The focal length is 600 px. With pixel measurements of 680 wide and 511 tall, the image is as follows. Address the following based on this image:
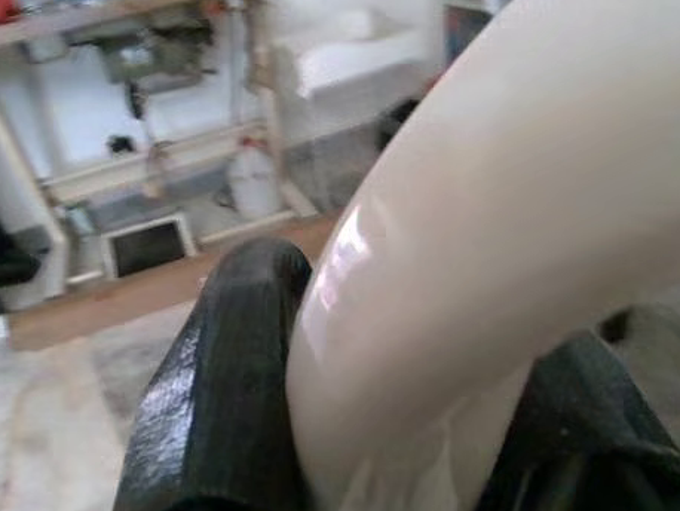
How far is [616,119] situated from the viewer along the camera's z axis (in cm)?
5.7

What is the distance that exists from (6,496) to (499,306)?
1185 mm

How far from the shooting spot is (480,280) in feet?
0.208

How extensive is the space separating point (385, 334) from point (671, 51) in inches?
1.50

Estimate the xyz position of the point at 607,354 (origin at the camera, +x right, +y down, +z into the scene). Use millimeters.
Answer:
(35, 13, 82)

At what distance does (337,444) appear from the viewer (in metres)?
0.062

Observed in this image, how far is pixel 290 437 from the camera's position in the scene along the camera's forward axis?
0.063 m

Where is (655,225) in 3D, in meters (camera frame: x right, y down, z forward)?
(0.028, -0.003, 0.056)

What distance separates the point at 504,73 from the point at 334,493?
0.159 ft

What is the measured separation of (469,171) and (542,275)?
0.013m

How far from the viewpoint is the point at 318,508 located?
0.064m

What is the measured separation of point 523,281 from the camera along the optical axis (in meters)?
0.061

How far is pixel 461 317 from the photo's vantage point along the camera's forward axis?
65mm

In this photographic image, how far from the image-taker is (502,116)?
64 mm

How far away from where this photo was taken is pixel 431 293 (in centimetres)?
6.6

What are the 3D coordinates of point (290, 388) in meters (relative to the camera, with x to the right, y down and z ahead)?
(-0.005, 0.014, 0.064)
